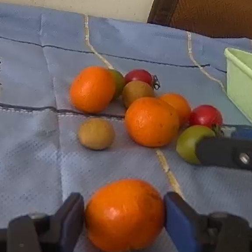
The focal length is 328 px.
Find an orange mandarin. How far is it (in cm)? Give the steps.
Position in the image: (124, 216)
Endpoints: (85, 219), (163, 212)
Apparent size = sqrt((163 - 85)^2 + (219 - 212)^2) = 78 px
Physical size ≈ 3.4 cm
Depth = focal length * physical size / apparent size = 328 * 3.4 / 78 = 14.3 cm
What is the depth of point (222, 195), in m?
0.217
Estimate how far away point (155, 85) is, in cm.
30.5
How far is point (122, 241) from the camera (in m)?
0.133
